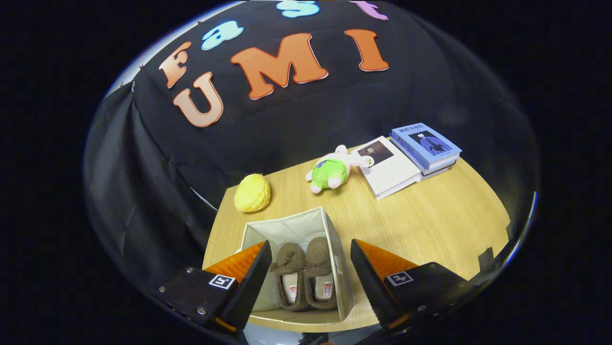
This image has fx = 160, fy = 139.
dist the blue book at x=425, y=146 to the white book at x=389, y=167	164 mm.
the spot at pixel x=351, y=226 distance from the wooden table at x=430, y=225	233 mm.
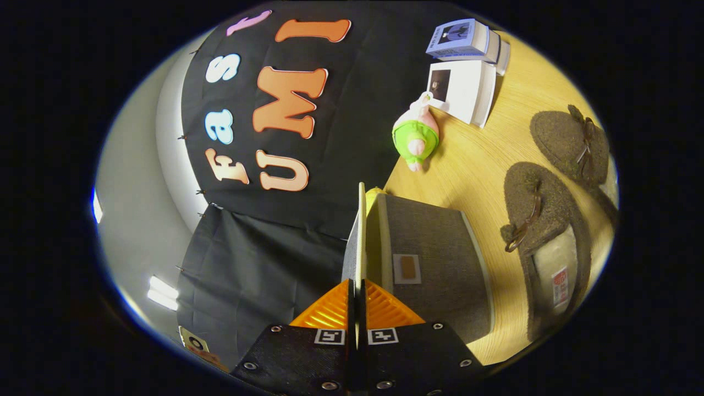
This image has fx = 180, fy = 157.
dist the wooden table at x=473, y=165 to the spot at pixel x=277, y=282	1181 mm.
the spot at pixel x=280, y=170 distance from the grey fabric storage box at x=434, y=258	927 mm.
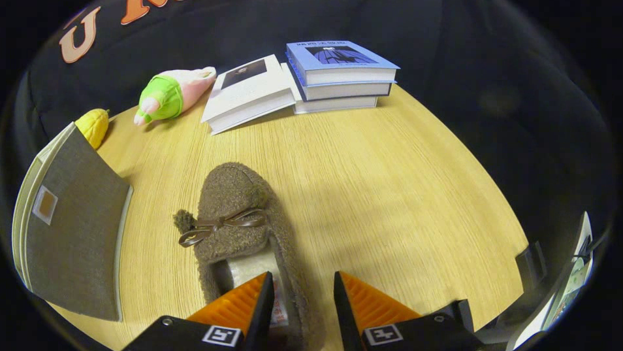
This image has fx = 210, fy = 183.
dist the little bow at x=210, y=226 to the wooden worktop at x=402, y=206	208 mm.
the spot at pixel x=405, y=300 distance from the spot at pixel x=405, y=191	151 mm.
